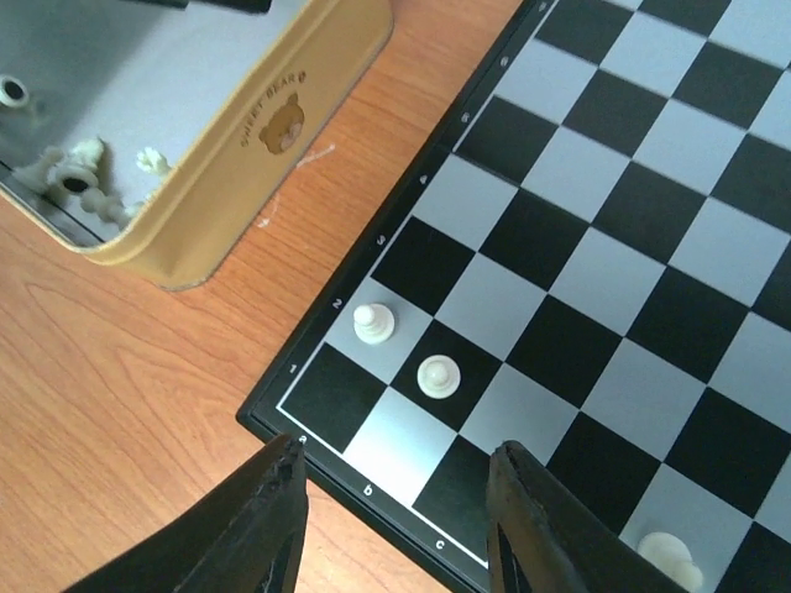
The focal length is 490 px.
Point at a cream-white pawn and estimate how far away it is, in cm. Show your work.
Pixel: (438, 371)
Endpoints: (417, 376), (460, 376)
Size in the image = 460 - 417 = 43 px
True size ≈ 1.6 cm
Depth = focal length · true size / size in the image = 490 · 1.6 / 43 = 18.2 cm
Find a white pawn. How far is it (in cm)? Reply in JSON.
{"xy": [375, 320], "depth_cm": 18.1}
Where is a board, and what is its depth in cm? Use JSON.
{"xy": [581, 240], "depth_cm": 18.9}
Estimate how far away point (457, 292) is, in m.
0.192
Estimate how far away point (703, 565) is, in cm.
15.8
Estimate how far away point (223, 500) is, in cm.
6.4
